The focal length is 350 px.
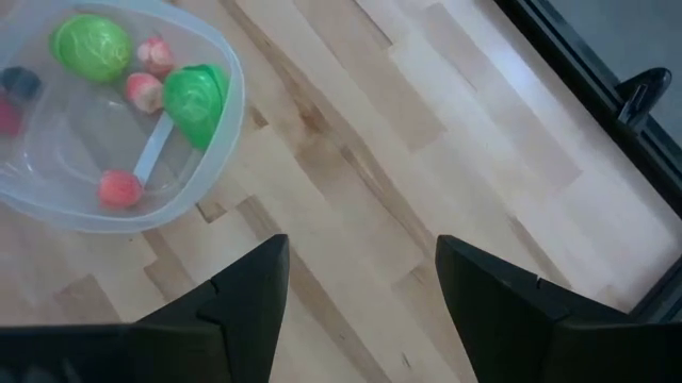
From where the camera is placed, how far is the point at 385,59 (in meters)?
0.336

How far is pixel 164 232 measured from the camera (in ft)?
0.911

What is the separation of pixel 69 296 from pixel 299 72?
25.9 centimetres

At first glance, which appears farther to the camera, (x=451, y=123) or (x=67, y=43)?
(x=451, y=123)

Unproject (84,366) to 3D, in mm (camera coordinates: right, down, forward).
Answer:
(-26, 18, 35)

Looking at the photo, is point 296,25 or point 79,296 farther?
point 296,25

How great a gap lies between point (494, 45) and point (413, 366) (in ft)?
1.042

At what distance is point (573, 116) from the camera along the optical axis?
349mm

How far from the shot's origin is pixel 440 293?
293 mm

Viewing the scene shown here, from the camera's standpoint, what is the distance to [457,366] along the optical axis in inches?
11.08

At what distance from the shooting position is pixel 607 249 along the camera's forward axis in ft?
1.054

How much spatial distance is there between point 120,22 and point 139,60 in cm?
4.0

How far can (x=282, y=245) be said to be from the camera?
9.8cm

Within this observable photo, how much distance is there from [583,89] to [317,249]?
309mm

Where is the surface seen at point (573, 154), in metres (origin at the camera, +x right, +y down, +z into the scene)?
(0.230, -0.037, 0.339)

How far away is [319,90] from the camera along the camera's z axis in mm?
320
